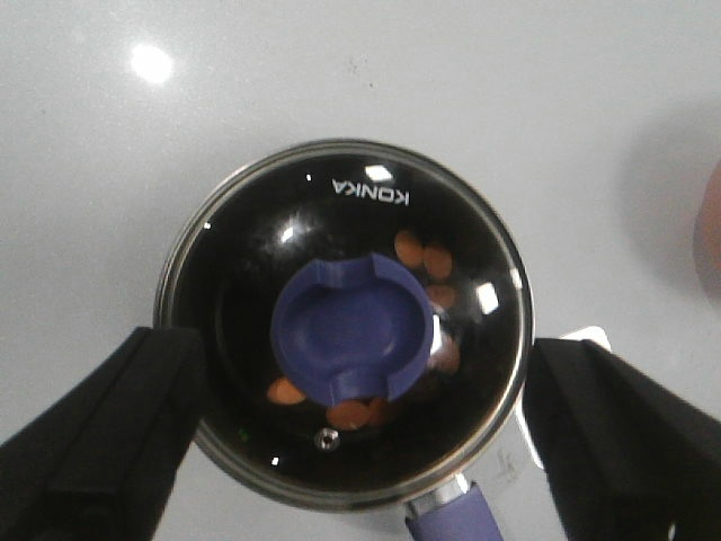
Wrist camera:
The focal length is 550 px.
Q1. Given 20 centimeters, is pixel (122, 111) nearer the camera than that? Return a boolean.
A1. False

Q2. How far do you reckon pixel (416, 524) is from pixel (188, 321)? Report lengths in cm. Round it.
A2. Looks like 14 centimeters.

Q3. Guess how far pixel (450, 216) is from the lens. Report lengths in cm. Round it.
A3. Its depth is about 26 centimeters.

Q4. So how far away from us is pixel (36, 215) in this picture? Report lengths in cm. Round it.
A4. Looks like 34 centimeters.

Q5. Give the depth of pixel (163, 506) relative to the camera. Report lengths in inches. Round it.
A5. The camera is 3 inches from pixel (163, 506).

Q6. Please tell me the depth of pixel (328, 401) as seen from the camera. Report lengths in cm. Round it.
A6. Roughly 20 centimeters from the viewpoint.

